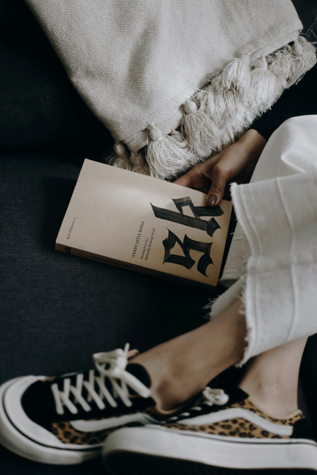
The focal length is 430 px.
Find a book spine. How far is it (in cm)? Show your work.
Pixel: (129, 266)
Opposite edges: (55, 246), (213, 288)
Apparent span = sqrt((213 - 55)^2 + (288 - 246)^2) = 163 px
Physical span ≈ 20.2 cm
Distance = focal length * physical span / apparent span = 430 * 20.2 / 163 = 53.3 cm
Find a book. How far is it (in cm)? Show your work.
Pixel: (145, 225)
Opposite edges: (69, 204), (223, 248)
Apparent span = sqrt((223 - 69)^2 + (248 - 204)^2) = 160 px
Physical span ≈ 20.4 cm
Distance = focal length * physical span / apparent span = 430 * 20.4 / 160 = 54.8 cm
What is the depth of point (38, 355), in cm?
46.0
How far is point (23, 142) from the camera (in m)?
0.594
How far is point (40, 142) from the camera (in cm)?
60.3
